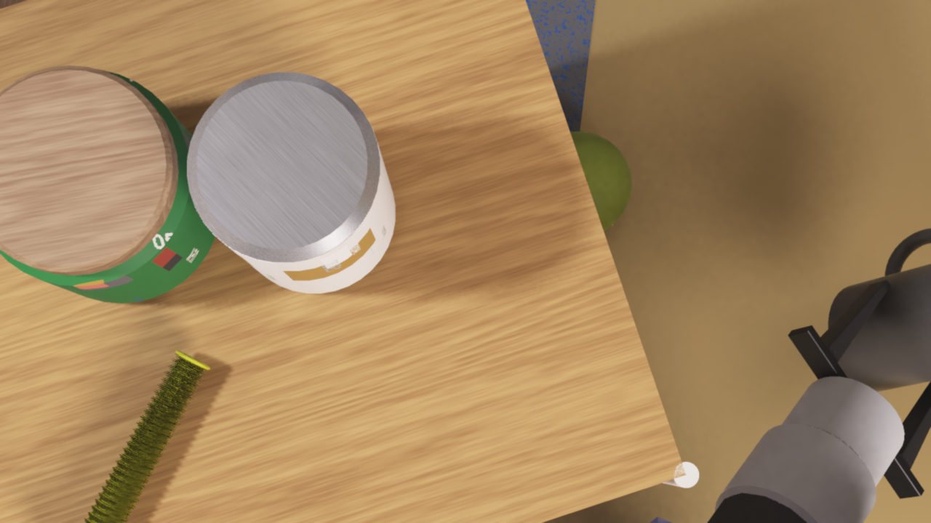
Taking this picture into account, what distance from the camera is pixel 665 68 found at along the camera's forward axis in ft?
3.82

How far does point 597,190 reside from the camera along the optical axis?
3.560 ft

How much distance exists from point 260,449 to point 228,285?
0.227 feet

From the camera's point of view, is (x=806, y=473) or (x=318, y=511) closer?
(x=318, y=511)

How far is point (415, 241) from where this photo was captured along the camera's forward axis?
66.1cm

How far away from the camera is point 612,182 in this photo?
1.09 meters

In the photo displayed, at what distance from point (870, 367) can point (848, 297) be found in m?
0.05

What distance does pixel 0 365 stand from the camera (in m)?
0.66

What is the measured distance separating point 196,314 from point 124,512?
0.280ft

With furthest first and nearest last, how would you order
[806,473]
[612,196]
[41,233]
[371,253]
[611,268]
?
1. [612,196]
2. [806,473]
3. [611,268]
4. [371,253]
5. [41,233]

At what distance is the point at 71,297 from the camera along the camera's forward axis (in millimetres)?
659

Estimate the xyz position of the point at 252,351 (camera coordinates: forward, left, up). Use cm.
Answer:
(65.6, 8.8, -3.7)

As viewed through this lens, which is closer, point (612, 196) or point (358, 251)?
point (358, 251)

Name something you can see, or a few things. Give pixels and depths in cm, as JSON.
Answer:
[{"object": "bolt", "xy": [148, 442], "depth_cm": 63.3}, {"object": "can", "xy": [293, 181], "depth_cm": 54.0}]

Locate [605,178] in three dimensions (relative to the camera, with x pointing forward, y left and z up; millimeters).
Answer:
(1087, -95, 57)

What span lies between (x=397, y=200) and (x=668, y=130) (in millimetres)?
531

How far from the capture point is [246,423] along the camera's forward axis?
2.142ft

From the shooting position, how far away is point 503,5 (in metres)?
0.67
